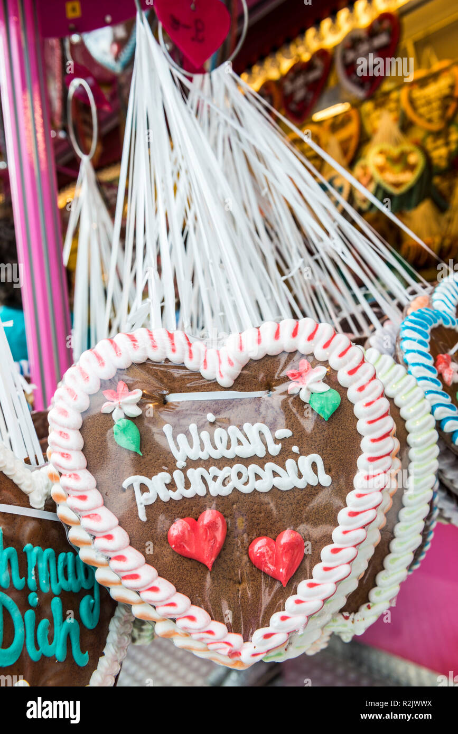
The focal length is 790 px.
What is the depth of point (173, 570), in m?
0.45
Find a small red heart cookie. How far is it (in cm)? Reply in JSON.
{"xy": [199, 536], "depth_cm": 45.4}
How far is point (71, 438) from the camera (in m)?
0.45
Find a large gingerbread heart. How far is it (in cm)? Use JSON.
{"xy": [225, 462], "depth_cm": 46.3}
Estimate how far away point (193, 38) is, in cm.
60.9
